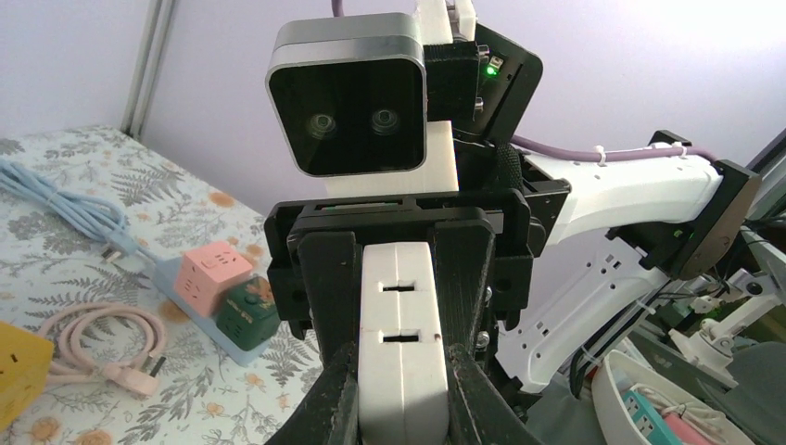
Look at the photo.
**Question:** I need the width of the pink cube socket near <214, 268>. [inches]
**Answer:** 3.2

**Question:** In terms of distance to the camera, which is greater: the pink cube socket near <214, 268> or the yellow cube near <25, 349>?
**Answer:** pink cube socket

